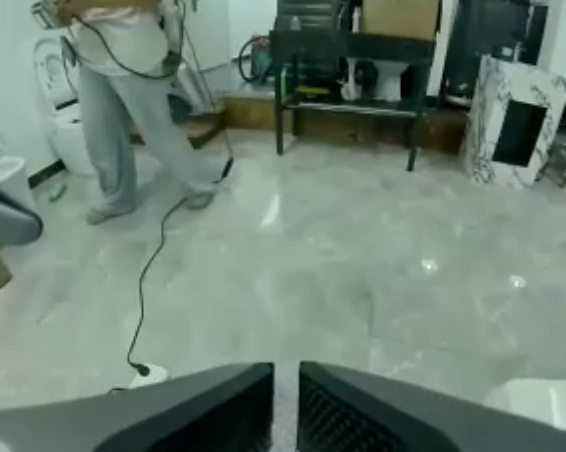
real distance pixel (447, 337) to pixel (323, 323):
43.5 cm
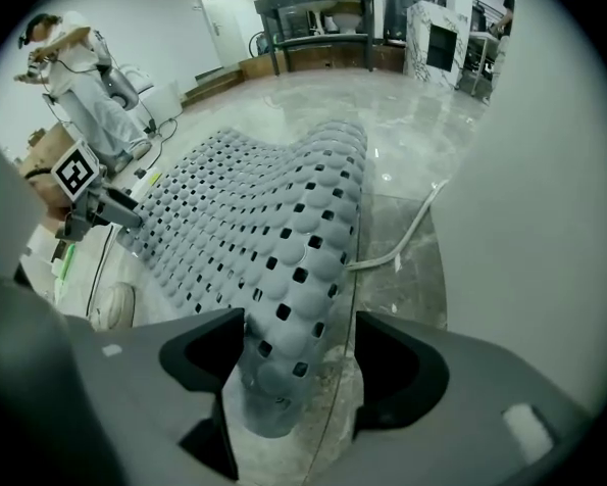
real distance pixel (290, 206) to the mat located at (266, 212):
2.4 cm
